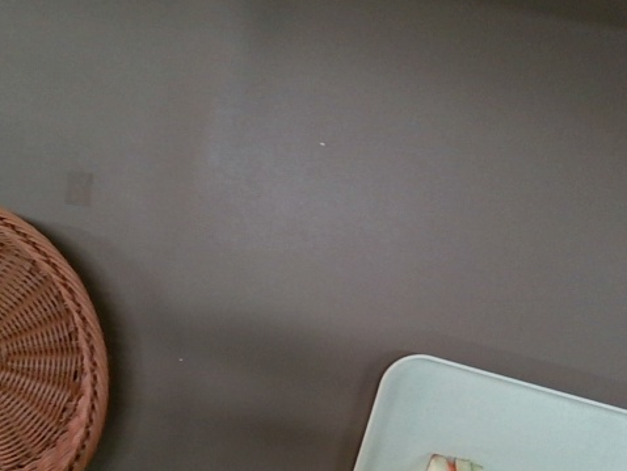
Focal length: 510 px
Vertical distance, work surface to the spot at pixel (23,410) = 1.5 cm
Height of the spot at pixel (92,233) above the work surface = 0.0 cm
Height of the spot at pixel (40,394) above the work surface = 1.6 cm
